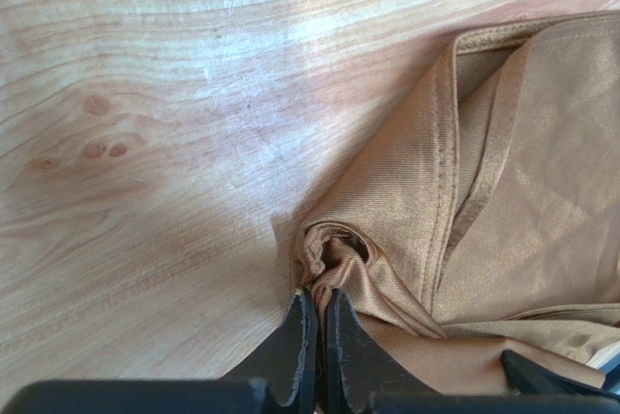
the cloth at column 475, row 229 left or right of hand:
right
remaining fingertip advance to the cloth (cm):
4.5
